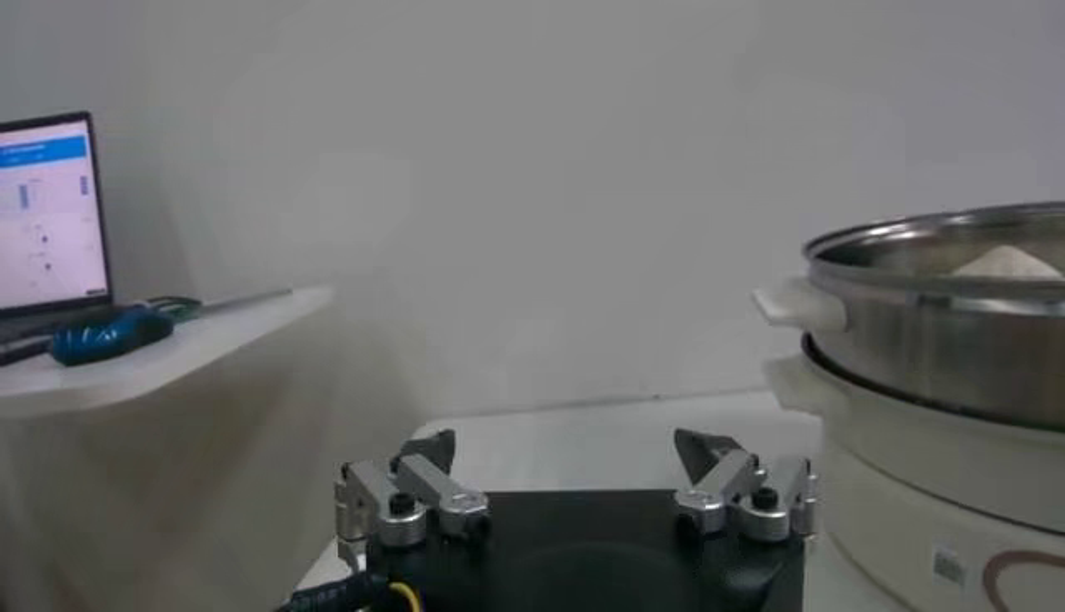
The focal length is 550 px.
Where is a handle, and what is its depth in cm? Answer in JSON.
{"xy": [801, 306], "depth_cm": 35.6}
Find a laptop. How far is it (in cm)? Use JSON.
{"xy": [54, 236], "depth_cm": 67.8}
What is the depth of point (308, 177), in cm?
71.8
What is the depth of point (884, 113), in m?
0.616
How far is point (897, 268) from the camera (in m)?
0.458
